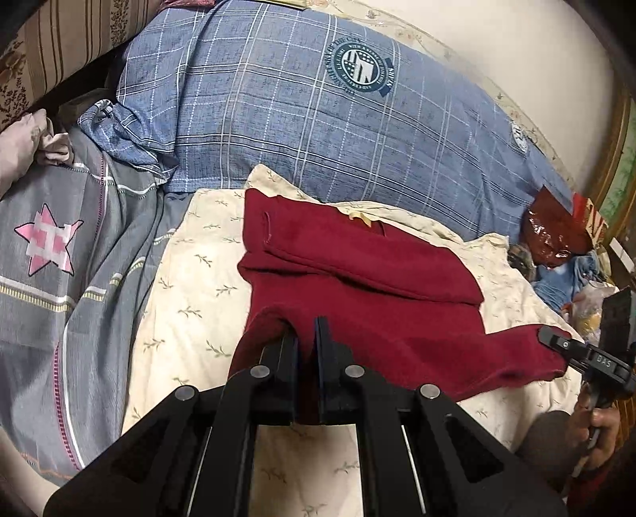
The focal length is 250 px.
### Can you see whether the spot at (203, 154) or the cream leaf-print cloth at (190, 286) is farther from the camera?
The spot at (203, 154)

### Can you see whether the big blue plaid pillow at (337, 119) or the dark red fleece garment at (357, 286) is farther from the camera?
The big blue plaid pillow

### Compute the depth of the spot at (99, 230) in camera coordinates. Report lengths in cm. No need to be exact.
About 24 centimeters

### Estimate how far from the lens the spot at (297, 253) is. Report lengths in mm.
About 266 millimeters

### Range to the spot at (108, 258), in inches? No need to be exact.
About 9 inches

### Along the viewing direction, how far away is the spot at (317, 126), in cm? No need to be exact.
About 41 centimeters

